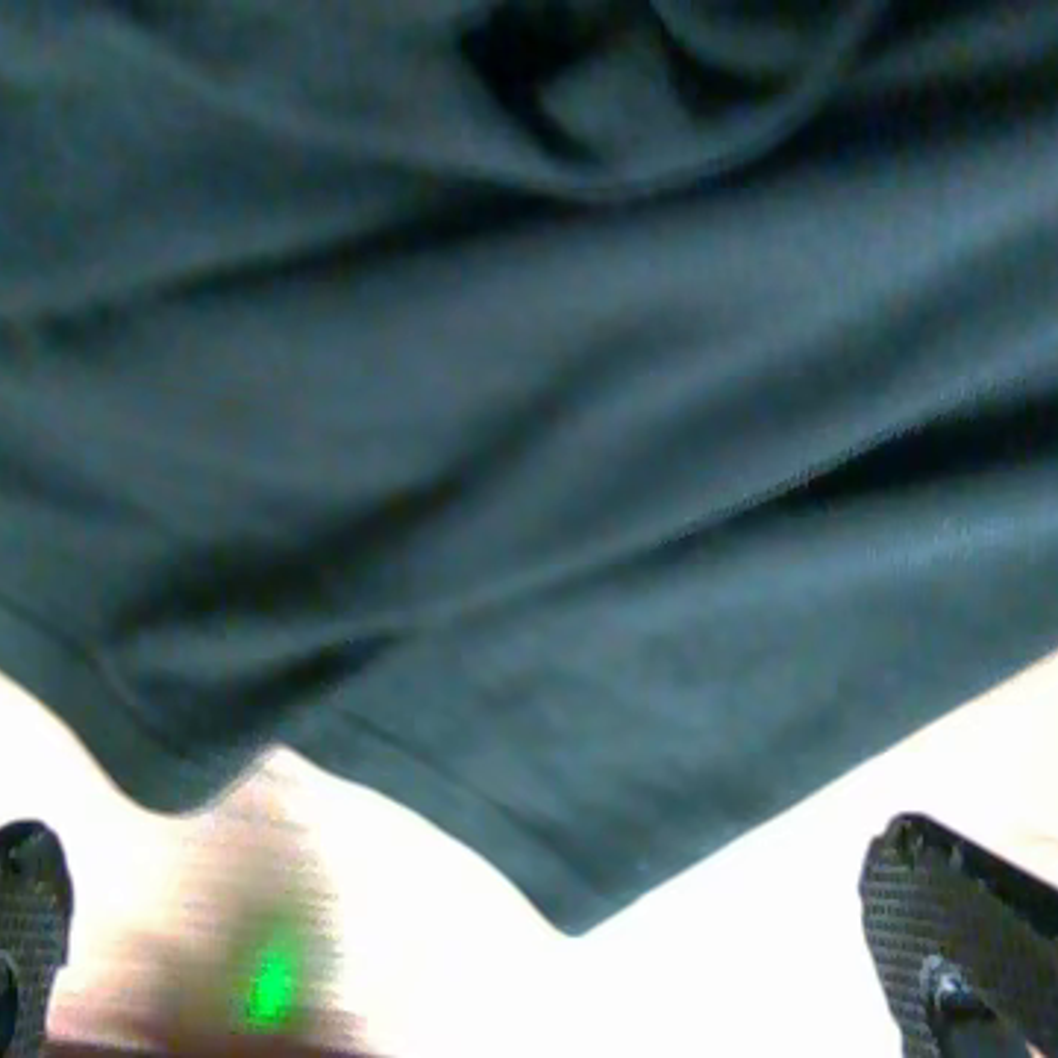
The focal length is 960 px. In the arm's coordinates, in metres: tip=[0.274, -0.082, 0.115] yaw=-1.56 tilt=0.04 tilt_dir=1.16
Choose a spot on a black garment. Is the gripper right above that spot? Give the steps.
Black garment: at (509, 398)
Where the gripper would land: (489, 441)
Error right in the picture ≈ 0.004 m
Error up in the picture ≈ 0.010 m
Picture right, in the arm's axes = (cos(yaw), sin(yaw)) = (cos(-1.56), sin(-1.56)) = (0.011, -1.000)
Picture up, in the arm's axes = (-sin(yaw), cos(yaw)) = (1.000, 0.011)
Move = error right * picture right + error up * picture up = 0.004 * (0.011, -1.000) + 0.010 * (1.000, 0.011) = (0.010, -0.004) m
Target = tip + move = (0.274, -0.082) + (0.010, -0.004) = (0.284, -0.086) m
Distance to move = sqrt(0.010^2 + (-0.004)^2) = 0.011 m
Lined up (within 0.02 m)? 0.011 < 0.02, so yes
